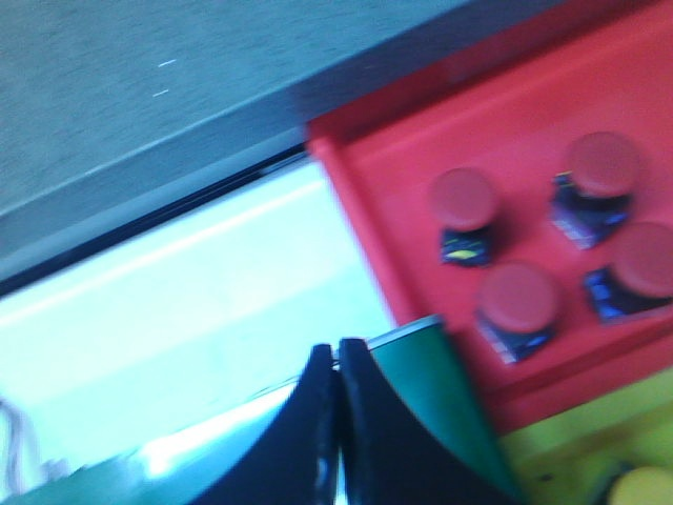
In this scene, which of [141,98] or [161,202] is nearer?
[141,98]

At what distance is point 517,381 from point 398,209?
5.43 inches

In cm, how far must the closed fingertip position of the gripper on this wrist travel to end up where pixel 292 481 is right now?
5.2

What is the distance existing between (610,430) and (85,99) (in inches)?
14.90

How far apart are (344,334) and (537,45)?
25.2 cm

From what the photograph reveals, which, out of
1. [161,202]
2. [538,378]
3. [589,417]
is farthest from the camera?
[161,202]

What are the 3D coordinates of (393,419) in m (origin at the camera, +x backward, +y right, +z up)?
(-0.080, 0.009, -0.028)

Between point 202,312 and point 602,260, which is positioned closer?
point 602,260

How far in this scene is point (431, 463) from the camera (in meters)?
0.068

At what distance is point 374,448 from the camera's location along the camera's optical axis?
73mm

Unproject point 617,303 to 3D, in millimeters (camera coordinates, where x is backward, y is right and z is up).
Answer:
(-285, 155, -34)

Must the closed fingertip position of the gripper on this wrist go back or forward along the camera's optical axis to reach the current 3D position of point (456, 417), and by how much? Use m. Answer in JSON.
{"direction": "forward", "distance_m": 0.133}

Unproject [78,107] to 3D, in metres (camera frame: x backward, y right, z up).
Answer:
(-0.355, -0.173, 0.090)

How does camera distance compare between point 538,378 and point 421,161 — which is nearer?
point 538,378

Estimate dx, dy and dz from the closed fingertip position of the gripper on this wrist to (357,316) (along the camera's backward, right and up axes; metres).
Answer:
(-0.237, 0.013, -0.020)

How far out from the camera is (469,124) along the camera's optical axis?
1.258ft

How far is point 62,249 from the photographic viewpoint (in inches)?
16.43

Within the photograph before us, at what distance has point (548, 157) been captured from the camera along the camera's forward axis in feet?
1.180

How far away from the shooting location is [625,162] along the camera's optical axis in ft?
0.884

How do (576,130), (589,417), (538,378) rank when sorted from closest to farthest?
(589,417)
(538,378)
(576,130)

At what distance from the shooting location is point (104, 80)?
1.175 feet

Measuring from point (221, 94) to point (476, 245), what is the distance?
0.606ft

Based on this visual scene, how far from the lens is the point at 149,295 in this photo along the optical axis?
400 millimetres

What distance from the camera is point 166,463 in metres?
0.270

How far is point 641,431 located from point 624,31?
0.277 meters

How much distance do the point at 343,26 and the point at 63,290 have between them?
0.299 m

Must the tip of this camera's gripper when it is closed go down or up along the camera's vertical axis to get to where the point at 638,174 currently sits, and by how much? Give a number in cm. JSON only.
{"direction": "up", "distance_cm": 6.6}
